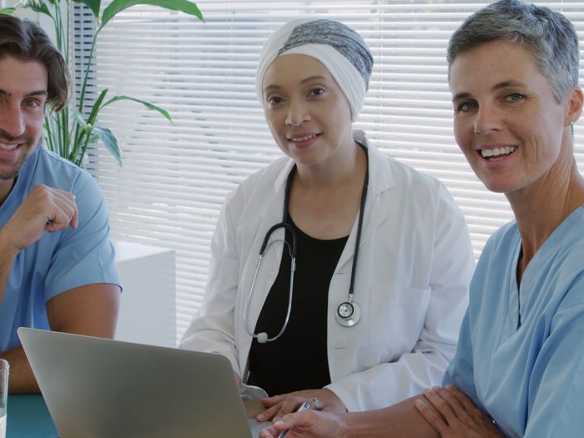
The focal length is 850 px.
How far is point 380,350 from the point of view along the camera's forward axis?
6.62 feet

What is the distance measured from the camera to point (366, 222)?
2.08 m

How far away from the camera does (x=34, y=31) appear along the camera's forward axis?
214 centimetres

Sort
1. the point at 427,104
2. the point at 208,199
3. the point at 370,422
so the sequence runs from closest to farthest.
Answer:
1. the point at 370,422
2. the point at 427,104
3. the point at 208,199

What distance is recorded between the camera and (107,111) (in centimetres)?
406

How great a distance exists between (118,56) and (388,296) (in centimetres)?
242

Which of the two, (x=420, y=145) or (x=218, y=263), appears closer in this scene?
(x=218, y=263)

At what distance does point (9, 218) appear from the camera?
212cm

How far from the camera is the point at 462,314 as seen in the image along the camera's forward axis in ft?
6.81

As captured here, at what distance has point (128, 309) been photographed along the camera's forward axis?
3.30 m

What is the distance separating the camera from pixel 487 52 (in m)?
1.44

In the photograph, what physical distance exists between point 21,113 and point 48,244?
1.09 ft

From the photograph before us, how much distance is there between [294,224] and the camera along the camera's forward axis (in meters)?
2.15

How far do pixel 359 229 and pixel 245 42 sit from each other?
176 centimetres

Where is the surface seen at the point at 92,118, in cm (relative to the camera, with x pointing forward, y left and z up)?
(344, 82, 41)

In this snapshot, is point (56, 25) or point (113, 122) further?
point (113, 122)

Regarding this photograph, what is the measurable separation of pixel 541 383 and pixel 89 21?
3.30 metres

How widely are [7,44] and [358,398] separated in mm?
1198

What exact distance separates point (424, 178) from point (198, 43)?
1863mm

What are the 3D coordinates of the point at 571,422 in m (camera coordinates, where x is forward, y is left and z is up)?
(1.23, -0.40, -0.29)

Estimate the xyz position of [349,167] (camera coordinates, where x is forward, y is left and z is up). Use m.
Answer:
(2.17, -0.15, 0.13)

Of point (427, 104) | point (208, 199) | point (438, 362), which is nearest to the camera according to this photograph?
point (438, 362)

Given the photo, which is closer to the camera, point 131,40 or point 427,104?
point 427,104
